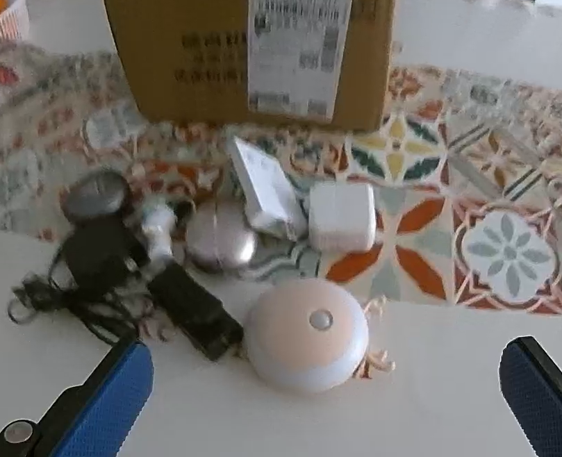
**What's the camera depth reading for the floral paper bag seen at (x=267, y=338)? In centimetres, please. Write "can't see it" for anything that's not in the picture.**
can't see it

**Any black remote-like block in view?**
yes

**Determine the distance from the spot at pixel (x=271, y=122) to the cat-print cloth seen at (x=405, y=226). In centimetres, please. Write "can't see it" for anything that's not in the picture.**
can't see it

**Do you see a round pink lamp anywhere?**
yes

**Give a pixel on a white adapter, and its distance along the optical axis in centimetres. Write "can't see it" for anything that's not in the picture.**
(x=342, y=215), 28.2 cm

